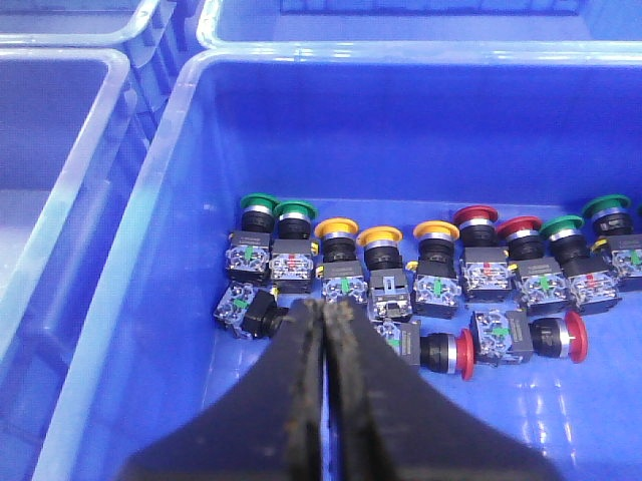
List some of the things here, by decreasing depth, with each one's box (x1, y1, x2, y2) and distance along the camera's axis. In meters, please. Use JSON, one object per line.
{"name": "blue plastic bin", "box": [34, 45, 642, 481], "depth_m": 0.397}
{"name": "blue plastic bin", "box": [0, 0, 196, 114], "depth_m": 0.394}
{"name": "blue plastic bin", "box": [0, 49, 147, 480], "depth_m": 0.394}

